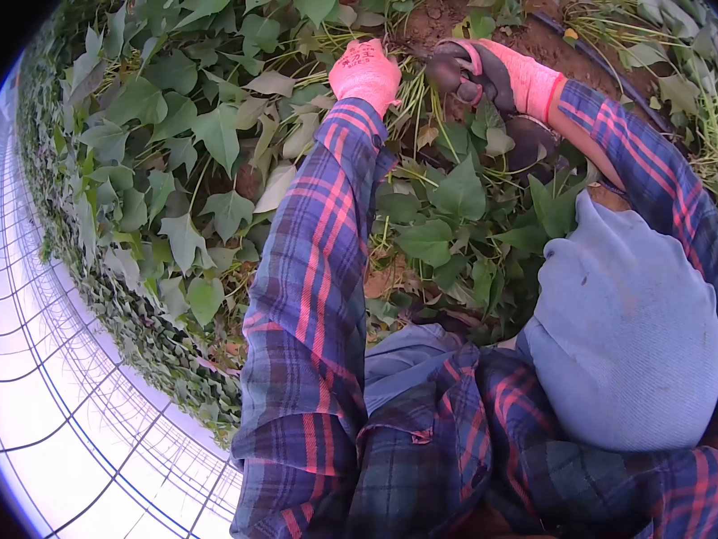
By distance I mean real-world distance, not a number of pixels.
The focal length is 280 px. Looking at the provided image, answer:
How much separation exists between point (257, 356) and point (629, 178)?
0.354 m

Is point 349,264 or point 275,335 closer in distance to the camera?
point 275,335

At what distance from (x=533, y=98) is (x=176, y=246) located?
1.815ft

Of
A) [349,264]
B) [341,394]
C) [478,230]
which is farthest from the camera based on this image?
[478,230]

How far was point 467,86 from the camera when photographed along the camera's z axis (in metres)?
0.242

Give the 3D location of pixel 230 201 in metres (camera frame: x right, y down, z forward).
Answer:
(-0.214, -0.113, 0.417)

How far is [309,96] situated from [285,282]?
0.992 feet

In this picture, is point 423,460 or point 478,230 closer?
point 423,460

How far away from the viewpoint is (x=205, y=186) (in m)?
0.544

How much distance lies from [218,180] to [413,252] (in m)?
0.521

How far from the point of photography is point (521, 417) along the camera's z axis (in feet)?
0.408

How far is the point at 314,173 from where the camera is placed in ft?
0.767

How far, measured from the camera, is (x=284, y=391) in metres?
0.159

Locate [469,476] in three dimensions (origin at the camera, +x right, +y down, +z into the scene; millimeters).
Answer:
(65, 127, 125)

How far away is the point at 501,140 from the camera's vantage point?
0.918 ft

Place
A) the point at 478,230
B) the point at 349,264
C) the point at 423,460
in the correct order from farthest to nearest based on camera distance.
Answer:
the point at 478,230 > the point at 349,264 > the point at 423,460

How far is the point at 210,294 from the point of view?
42.6 cm

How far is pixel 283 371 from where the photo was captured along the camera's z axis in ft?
0.553

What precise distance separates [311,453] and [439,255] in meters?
0.228

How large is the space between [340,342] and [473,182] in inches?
8.21

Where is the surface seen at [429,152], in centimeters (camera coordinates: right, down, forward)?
(11.8, -20.3, 43.8)

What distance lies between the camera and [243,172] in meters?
0.635
